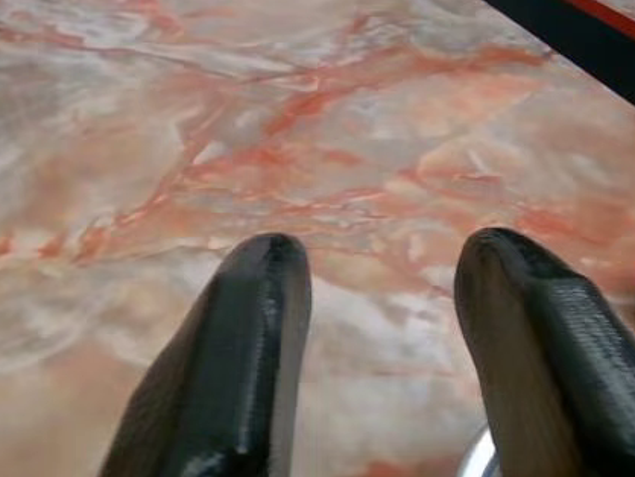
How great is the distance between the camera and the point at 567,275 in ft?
0.259

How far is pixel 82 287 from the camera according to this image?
28.1 centimetres

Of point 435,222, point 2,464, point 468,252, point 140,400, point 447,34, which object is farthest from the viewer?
point 447,34

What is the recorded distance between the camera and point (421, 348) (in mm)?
264

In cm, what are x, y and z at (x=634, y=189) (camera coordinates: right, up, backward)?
(20.0, 3.1, -37.7)

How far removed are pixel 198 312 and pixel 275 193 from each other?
0.278 m

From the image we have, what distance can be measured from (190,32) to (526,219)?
0.354 meters

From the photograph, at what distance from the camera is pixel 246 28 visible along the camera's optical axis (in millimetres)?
562

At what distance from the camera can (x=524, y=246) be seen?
9.1 centimetres

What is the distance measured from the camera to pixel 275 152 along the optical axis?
0.386 metres

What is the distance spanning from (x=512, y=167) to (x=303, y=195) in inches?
5.60

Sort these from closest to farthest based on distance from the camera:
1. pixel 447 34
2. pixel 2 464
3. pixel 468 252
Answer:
pixel 468 252 → pixel 2 464 → pixel 447 34

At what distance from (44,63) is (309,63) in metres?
0.208

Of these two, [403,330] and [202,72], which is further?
[202,72]

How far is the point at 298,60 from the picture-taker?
1.675 feet

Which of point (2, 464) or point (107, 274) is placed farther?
point (107, 274)

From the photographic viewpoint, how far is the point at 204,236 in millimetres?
315

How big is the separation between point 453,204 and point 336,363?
14.1cm

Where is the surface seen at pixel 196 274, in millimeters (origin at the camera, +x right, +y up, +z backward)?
(-57, -17, -292)

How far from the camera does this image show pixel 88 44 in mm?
508

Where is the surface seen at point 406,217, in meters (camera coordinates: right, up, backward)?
(0.049, 0.012, -0.340)

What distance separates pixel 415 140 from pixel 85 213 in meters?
0.214

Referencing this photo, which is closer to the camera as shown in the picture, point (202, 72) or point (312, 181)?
point (312, 181)
